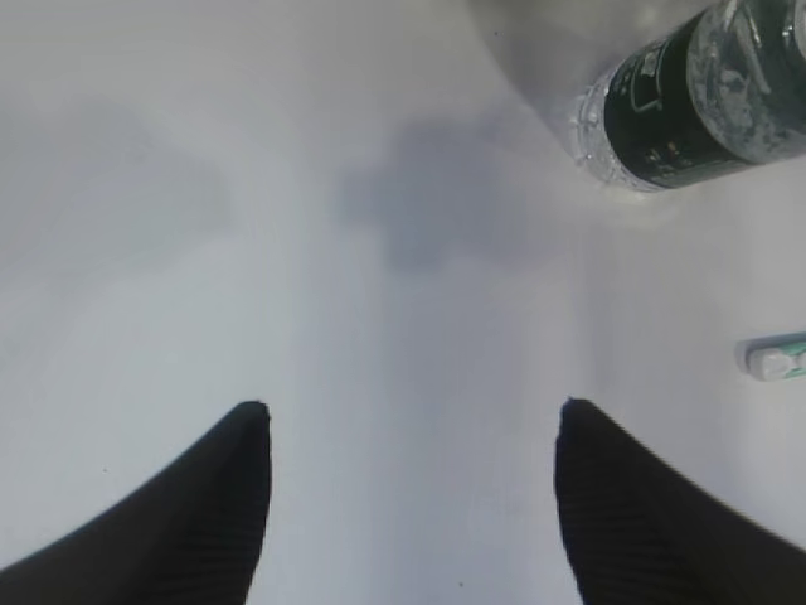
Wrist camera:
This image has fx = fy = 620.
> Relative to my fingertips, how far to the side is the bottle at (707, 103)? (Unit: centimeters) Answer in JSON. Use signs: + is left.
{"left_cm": -9.5}
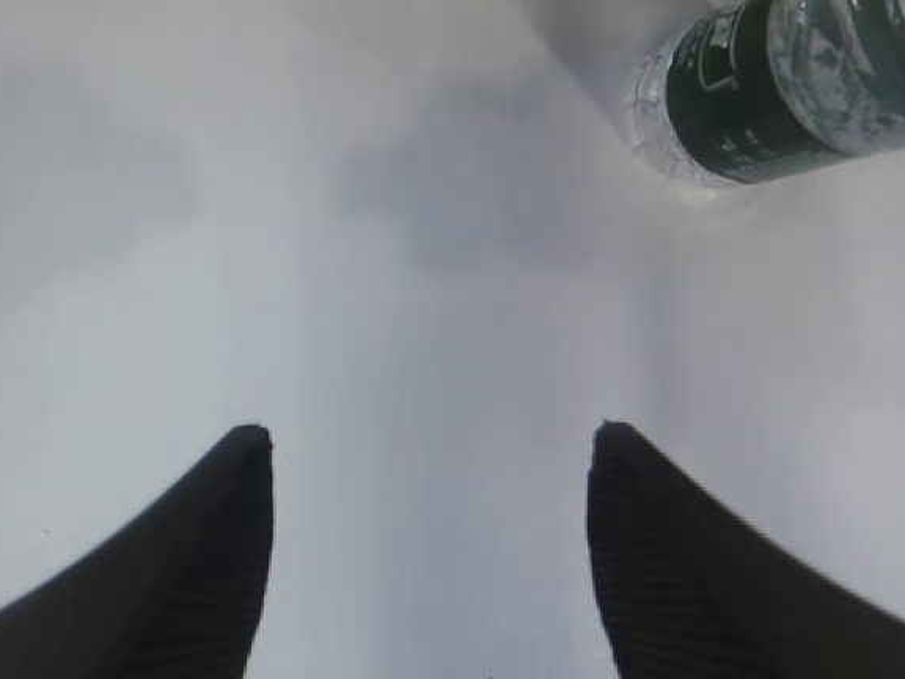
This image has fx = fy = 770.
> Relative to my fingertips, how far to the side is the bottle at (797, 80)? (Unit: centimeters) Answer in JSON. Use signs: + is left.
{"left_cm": -8.9}
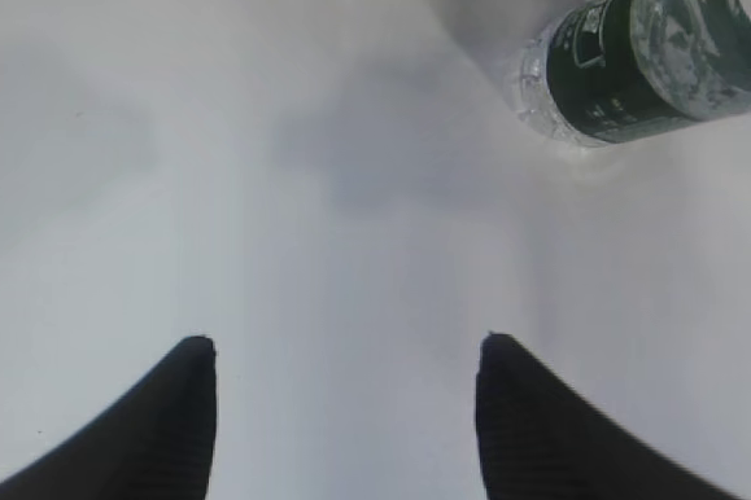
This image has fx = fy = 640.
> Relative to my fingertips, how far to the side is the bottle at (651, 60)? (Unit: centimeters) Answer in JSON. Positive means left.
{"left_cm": -9.1}
